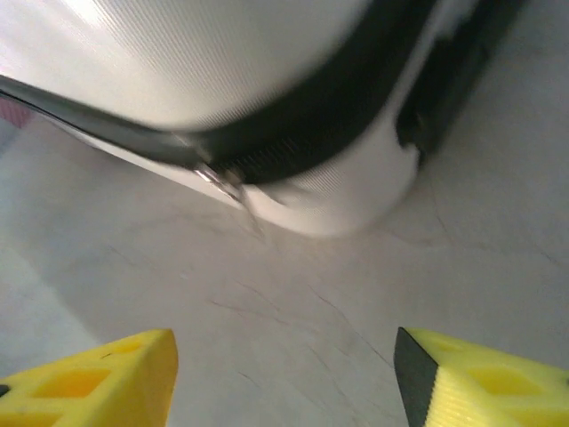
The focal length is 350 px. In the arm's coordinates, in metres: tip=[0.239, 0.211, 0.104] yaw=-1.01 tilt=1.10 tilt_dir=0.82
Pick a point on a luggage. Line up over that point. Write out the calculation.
Luggage: at (221, 79)
Where the gripper would land: (372, 386)
Offset right in the image ≈ 0.005 m (as if seen from straight overhead; perspective puts the point's pixel left of the landing spot)
Offset up in the image ≈ 0.056 m
Image right, in the arm's axes = (cos(yaw), sin(yaw)) = (cos(-1.01), sin(-1.01)) = (0.532, -0.847)
Image up, in the arm's axes = (-sin(yaw), cos(yaw)) = (0.847, 0.532)
Move = offset right * image right + offset up * image up = 0.005 * (0.532, -0.847) + 0.056 * (0.847, 0.532) = (0.050, 0.026) m
Goal = tip + move = (0.239, 0.211) + (0.050, 0.026) = (0.289, 0.237) m
Distance to move = sqrt(0.050^2 + 0.026^2) = 0.056 m
Lined up before moving (within 0.02 m)? 0.056 >= 0.02, so no
